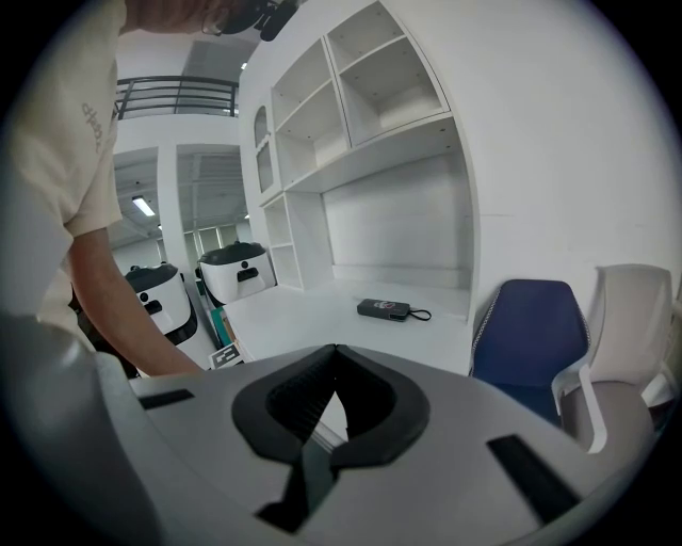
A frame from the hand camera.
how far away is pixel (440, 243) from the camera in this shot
Roughly 55.4 cm from the viewpoint.
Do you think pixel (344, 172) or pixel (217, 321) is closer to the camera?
Pixel (344, 172), by the look of it.
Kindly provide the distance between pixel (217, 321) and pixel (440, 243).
Around 130.9 cm.
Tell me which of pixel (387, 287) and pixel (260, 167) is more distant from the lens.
Farther: pixel (260, 167)
